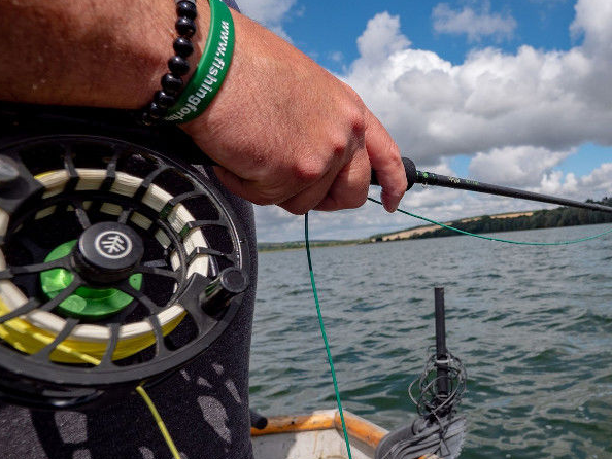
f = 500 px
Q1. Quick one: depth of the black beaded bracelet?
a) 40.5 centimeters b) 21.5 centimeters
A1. b

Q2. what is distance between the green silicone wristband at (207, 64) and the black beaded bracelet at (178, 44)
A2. 1.5 centimeters.

